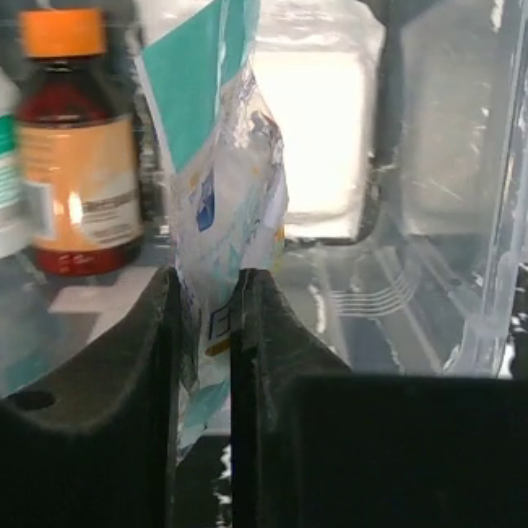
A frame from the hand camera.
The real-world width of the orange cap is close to 16 mm.
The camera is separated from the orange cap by 224 mm.
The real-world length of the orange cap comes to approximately 28 mm.
